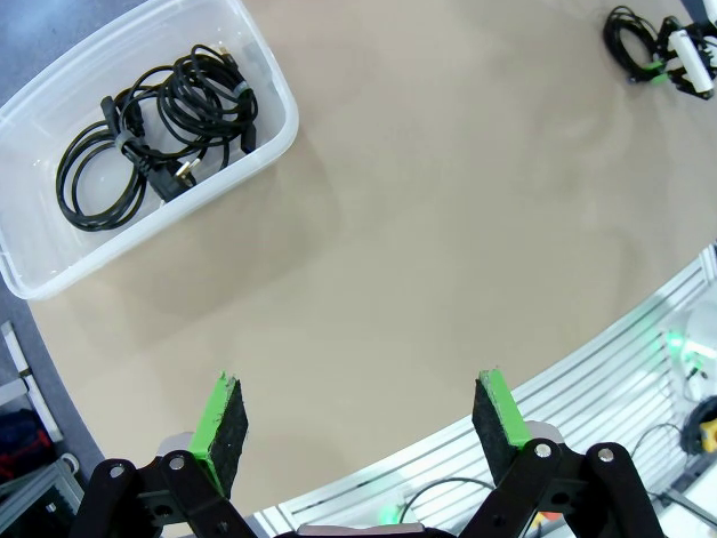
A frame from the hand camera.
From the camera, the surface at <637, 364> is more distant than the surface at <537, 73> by 7 inches.
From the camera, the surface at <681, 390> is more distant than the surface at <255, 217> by 9 inches.
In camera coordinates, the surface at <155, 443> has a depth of 17 inches.
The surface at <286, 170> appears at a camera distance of 17 inches.
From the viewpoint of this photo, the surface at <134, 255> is 17 inches away.
